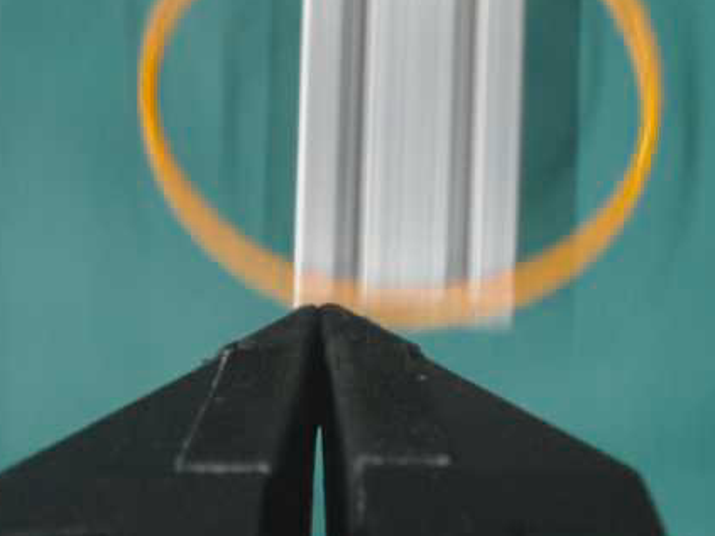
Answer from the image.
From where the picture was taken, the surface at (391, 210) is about 30.9 cm away.
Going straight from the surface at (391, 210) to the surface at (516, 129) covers 4.2 cm.
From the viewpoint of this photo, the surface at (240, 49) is 32.8 cm away.
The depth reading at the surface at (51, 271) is 33.4 cm.
